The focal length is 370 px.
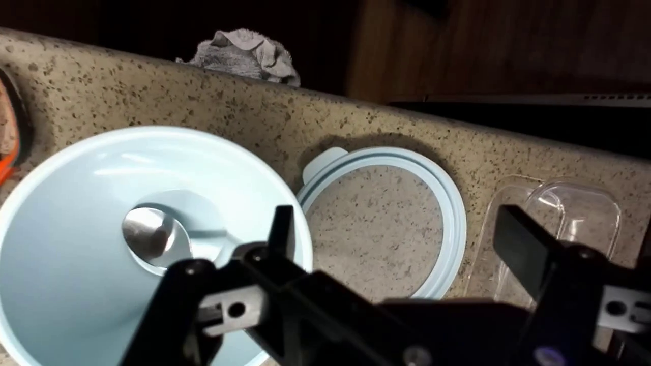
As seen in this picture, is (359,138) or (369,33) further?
(369,33)

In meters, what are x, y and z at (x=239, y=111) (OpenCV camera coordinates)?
(-0.071, -0.058, 0.298)

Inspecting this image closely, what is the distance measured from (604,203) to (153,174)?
484mm

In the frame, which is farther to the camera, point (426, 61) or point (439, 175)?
point (426, 61)

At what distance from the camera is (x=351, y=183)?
1.112 ft

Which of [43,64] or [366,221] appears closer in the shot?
[43,64]

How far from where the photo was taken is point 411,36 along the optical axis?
1169 millimetres

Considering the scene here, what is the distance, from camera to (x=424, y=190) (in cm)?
36.3

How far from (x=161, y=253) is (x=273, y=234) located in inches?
7.48

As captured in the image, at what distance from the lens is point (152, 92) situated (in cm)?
27.7

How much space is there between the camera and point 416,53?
118.4 centimetres

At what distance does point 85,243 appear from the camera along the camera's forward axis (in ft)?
0.86

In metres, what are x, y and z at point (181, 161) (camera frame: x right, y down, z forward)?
(-0.099, -0.015, 0.252)

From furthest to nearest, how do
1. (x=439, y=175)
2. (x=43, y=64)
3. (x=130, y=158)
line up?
(x=439, y=175)
(x=43, y=64)
(x=130, y=158)

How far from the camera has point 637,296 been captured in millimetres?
111

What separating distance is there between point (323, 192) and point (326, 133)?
0.173 feet

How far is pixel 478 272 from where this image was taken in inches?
15.94

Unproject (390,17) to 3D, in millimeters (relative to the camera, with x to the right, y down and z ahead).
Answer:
(190, -508, 1138)

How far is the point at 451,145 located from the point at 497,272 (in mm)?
159

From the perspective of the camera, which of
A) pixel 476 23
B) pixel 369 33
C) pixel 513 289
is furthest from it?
pixel 476 23

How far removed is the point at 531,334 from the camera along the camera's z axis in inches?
2.96

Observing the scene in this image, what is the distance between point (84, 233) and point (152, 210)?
4.5 centimetres

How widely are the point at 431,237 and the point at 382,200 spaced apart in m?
0.07
